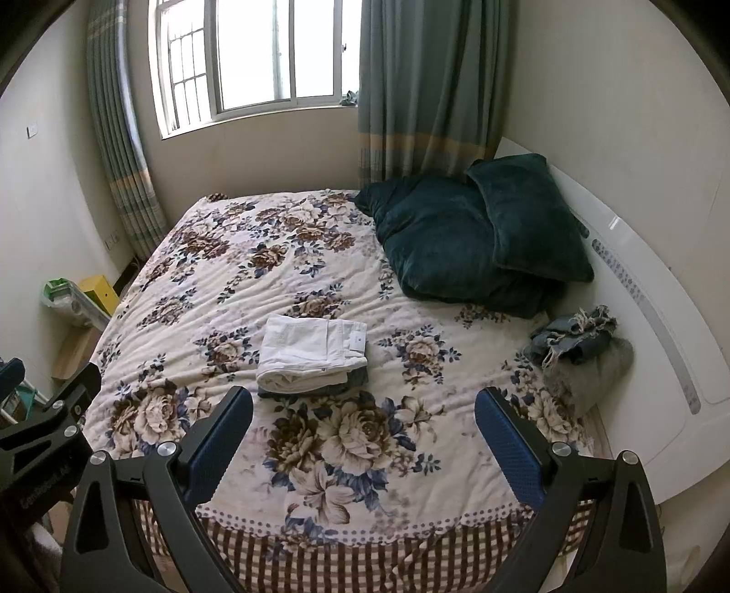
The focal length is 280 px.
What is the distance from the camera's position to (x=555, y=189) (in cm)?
81.8

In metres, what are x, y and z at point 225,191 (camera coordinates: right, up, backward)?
(-0.935, 0.818, -1.653)

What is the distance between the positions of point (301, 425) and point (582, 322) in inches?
31.34

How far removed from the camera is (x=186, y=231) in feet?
4.100

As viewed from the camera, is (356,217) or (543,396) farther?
(356,217)

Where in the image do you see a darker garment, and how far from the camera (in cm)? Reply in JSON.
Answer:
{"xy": [358, 377], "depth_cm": 68.5}

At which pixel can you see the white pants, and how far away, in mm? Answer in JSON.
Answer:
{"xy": [313, 354], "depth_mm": 677}

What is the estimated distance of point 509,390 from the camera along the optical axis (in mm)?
692

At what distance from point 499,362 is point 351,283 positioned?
56.0cm

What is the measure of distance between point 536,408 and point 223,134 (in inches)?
81.43

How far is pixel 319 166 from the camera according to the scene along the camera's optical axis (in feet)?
5.176

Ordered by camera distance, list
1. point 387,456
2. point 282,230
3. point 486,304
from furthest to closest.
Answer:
1. point 282,230
2. point 486,304
3. point 387,456

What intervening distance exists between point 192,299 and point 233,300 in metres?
0.181

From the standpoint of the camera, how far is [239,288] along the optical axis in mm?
948

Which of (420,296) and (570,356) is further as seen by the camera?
(420,296)

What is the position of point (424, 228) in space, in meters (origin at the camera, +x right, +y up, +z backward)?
(0.221, 0.282, -0.930)

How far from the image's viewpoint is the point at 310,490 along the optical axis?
1.718 ft

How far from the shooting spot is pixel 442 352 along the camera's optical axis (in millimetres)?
789

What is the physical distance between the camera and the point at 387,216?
111.8 centimetres
